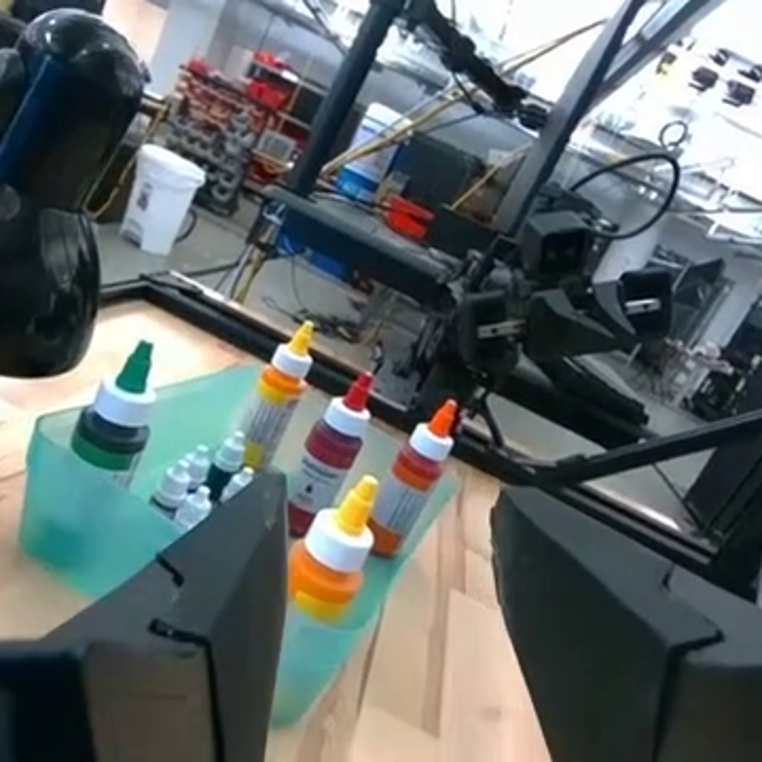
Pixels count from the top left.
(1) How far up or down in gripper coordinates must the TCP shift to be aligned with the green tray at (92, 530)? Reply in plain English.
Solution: In the gripper frame, the vertical correction needed to align with the green tray at (92, 530) is 124 mm down.
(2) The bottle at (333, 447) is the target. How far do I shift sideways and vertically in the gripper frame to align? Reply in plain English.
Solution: In the gripper's own frame, pointing the fingers straight at the bottle at (333, 447) calls for a shift of 13 mm left and 138 mm down.
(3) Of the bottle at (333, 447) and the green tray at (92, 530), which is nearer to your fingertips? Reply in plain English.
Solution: Between the bottle at (333, 447) and the green tray at (92, 530), my fingertips are closest to the green tray.
